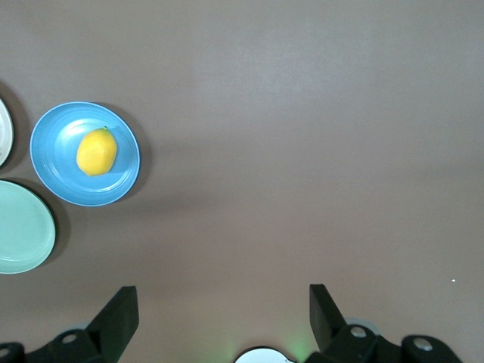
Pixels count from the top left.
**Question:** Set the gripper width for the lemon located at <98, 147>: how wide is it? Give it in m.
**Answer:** roughly 0.069 m

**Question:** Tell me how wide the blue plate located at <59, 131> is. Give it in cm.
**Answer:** About 19.8 cm, judging by the image.

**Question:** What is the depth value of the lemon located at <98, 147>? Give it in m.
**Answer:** Estimated at 0.495 m.

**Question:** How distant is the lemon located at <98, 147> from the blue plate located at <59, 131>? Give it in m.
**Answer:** 0.118 m

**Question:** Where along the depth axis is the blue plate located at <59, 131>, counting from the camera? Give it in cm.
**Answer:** It's 54.5 cm away.

